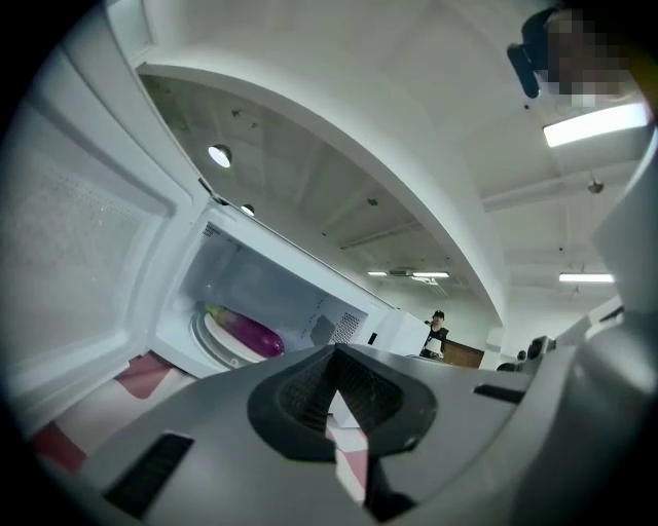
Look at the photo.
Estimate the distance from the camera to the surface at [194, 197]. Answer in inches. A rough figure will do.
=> Approx. 5 inches
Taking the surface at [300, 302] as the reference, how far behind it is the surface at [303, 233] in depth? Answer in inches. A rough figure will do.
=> Approx. 188 inches
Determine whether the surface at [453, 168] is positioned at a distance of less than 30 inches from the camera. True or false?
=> False
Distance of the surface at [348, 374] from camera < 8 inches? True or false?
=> True
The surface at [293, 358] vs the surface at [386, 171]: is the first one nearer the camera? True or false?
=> True
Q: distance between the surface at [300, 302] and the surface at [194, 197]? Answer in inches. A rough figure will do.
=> Approx. 15 inches
